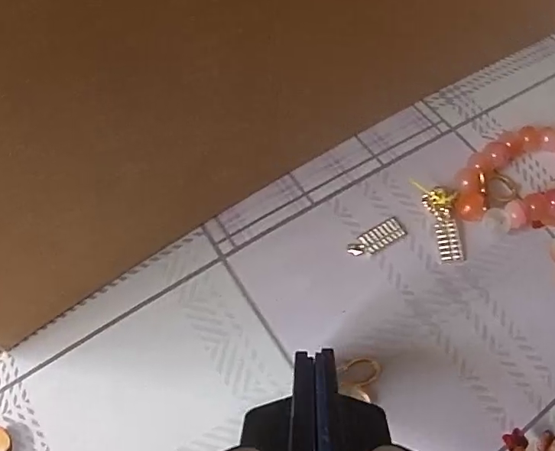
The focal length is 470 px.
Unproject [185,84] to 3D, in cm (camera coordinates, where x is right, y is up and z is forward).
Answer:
(-2.1, 3.2, 10.2)

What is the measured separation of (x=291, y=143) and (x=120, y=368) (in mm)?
88

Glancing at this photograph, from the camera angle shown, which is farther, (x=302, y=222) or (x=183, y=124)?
(x=302, y=222)

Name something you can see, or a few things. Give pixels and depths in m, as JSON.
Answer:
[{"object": "gold clover charm", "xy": [360, 375], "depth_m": 0.127}]

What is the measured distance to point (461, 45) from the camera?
15.9 centimetres

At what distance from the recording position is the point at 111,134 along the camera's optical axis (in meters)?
0.100

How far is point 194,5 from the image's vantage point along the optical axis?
3.38 inches

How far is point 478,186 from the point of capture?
0.482ft

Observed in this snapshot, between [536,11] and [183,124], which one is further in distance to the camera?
[536,11]

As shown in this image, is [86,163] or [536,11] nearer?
[86,163]

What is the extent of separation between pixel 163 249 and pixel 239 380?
5.0 centimetres

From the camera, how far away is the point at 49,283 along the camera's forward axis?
12.4cm

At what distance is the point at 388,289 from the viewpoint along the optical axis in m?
0.140

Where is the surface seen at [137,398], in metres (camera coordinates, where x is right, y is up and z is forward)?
(-0.042, -0.050, 0.127)

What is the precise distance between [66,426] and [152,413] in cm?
2.9

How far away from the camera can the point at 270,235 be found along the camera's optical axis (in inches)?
5.95

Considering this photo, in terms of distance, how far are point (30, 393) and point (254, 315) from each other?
0.078 meters

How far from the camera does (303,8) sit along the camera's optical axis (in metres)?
0.103
